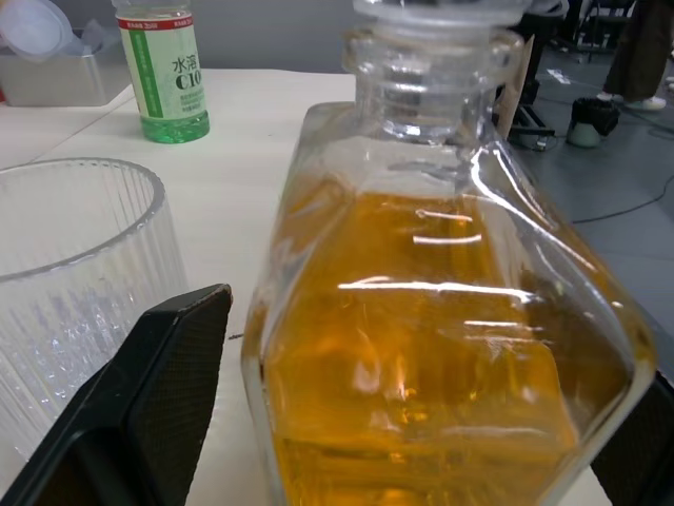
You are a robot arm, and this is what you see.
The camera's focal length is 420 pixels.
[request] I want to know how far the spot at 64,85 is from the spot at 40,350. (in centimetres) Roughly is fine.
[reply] 46 centimetres
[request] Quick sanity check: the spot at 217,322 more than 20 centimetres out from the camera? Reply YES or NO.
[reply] NO
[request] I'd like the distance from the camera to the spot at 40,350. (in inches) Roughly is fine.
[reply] 4 inches
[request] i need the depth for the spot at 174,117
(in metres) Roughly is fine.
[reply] 0.37 metres
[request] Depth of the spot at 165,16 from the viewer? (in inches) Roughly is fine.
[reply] 13 inches
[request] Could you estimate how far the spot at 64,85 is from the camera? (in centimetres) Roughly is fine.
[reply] 45 centimetres
